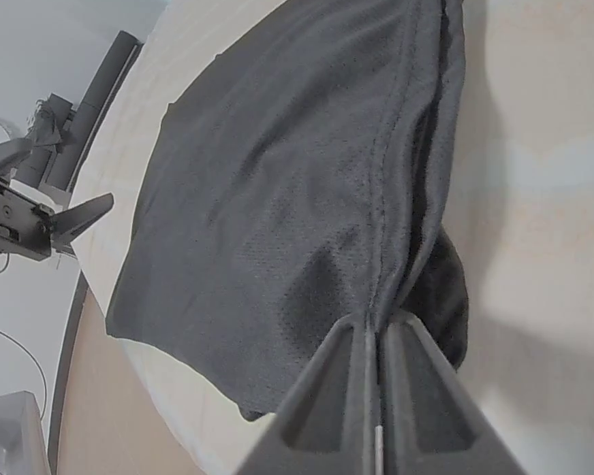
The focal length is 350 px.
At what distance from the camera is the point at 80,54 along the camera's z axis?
216.5 centimetres

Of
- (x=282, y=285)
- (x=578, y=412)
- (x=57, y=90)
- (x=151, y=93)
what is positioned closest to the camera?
(x=578, y=412)

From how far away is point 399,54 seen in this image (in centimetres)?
11.0

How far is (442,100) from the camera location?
0.097 meters

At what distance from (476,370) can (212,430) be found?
0.478 feet

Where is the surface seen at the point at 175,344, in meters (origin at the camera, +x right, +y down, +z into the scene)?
(-0.065, 0.058, 0.192)

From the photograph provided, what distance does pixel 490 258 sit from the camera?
0.307 feet

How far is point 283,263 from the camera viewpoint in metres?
0.125

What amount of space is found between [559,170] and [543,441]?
7.2 cm

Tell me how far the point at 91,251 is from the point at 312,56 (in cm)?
56.5

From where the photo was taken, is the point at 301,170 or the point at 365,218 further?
the point at 301,170

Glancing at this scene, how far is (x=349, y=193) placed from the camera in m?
0.110

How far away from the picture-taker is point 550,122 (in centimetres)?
8.3

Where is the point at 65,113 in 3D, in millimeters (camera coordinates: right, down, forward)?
(-1599, -722, 2129)

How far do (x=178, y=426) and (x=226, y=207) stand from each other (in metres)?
0.149

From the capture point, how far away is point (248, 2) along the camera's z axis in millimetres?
351

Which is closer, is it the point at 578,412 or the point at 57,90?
the point at 578,412

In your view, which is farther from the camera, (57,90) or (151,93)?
(57,90)

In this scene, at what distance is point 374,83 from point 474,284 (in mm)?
76

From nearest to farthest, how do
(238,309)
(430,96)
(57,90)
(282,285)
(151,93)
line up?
(430,96)
(282,285)
(238,309)
(151,93)
(57,90)

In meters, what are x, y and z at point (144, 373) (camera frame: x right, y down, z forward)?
(-0.119, 0.109, 0.276)

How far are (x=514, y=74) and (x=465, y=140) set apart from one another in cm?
2.9

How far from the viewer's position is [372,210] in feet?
0.333
